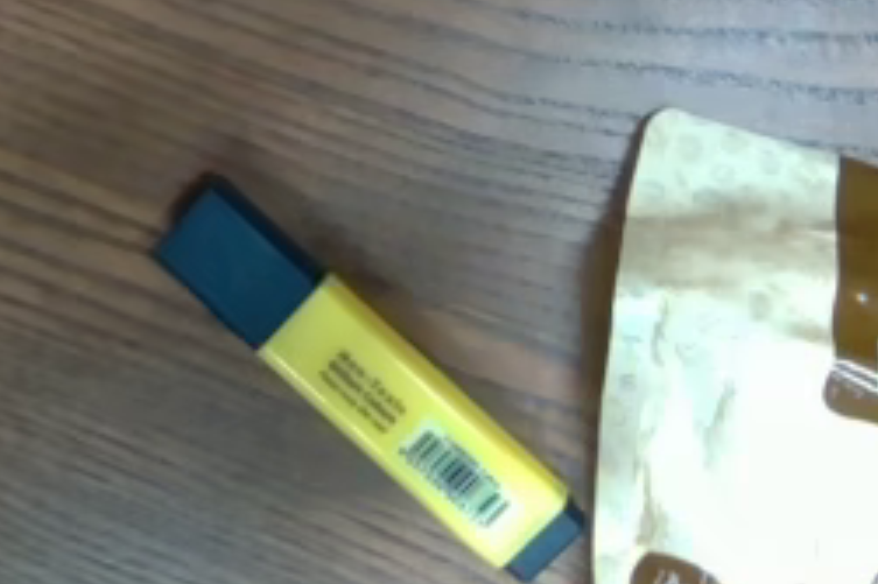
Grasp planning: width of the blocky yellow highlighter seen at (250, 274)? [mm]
24 mm
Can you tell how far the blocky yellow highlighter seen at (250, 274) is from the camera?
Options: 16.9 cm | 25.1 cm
25.1 cm
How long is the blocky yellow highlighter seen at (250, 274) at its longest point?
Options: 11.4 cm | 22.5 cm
11.4 cm
